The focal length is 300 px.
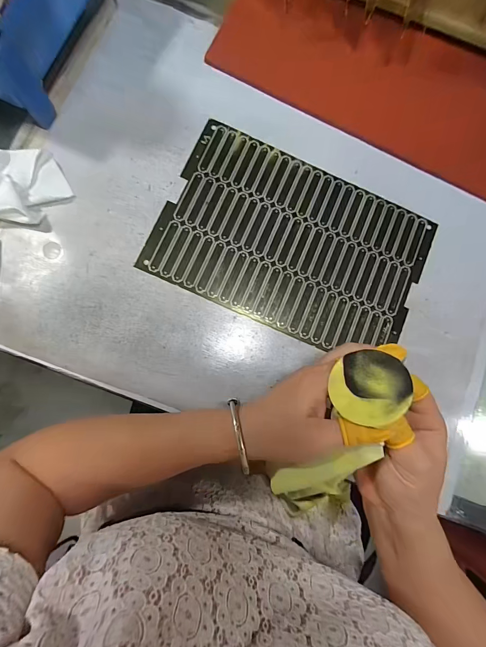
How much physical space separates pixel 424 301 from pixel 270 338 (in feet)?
0.597

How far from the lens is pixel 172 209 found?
33.1 centimetres

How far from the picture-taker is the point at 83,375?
30.1 centimetres

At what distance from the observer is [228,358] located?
31.3 centimetres

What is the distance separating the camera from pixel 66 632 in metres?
0.132

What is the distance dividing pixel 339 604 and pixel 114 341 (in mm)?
271

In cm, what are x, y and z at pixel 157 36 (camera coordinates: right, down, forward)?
(-10.1, -33.6, 35.5)

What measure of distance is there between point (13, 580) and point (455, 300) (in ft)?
1.438

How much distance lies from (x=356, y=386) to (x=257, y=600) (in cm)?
13.7

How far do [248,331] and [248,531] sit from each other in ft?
0.581

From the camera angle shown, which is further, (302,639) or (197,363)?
(197,363)

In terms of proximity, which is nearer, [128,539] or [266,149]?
[128,539]

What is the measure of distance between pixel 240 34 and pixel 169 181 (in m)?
0.193

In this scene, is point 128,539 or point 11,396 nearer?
point 128,539

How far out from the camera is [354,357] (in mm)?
214

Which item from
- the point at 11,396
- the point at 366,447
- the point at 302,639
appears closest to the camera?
the point at 302,639

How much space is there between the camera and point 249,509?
31.3cm

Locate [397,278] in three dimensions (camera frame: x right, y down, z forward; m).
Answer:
(0.176, -0.051, 0.343)

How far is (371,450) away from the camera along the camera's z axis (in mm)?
205

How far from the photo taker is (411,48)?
0.378m

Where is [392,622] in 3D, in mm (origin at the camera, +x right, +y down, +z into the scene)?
(88, 177, 179)

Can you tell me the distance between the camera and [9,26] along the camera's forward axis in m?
0.256

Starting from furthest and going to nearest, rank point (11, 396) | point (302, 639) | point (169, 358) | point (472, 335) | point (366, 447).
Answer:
1. point (11, 396)
2. point (472, 335)
3. point (169, 358)
4. point (366, 447)
5. point (302, 639)
